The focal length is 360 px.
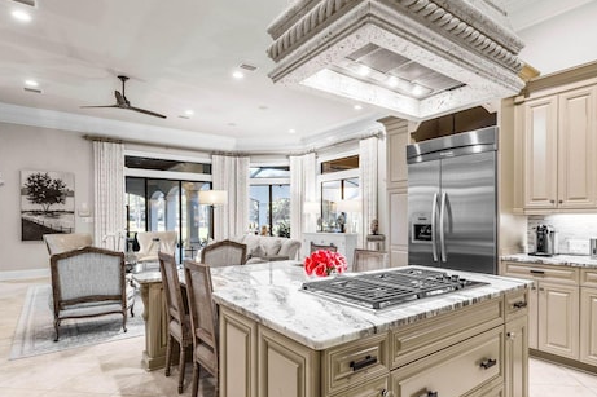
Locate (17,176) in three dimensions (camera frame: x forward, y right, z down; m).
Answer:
(7.56, -5.45, -0.38)

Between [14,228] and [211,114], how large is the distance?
445cm

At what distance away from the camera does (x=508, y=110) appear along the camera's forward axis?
339cm

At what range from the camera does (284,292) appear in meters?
1.73

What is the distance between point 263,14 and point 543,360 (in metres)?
4.32

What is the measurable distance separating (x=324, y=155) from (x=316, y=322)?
25.1 ft

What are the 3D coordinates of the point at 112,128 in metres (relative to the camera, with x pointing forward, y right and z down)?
(8.48, -4.08, -1.50)

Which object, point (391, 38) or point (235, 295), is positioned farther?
point (235, 295)

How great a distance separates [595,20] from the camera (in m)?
3.26

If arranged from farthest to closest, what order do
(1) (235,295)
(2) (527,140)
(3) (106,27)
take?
(3) (106,27)
(2) (527,140)
(1) (235,295)

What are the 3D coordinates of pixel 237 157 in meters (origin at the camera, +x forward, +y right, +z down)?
(9.70, -1.55, -1.04)

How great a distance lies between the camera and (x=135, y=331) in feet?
13.5

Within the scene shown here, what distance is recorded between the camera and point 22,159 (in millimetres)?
7616

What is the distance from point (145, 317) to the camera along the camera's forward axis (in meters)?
3.03

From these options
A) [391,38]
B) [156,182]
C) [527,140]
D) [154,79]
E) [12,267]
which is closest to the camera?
[391,38]

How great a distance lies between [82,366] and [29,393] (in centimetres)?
50

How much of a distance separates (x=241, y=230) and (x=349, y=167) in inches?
130

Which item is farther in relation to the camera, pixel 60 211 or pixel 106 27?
pixel 60 211

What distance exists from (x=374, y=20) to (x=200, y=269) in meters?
1.51

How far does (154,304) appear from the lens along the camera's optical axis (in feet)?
9.82

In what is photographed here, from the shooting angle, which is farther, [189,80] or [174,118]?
[174,118]

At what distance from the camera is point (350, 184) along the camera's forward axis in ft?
26.5

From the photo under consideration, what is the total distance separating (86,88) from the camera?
247 inches
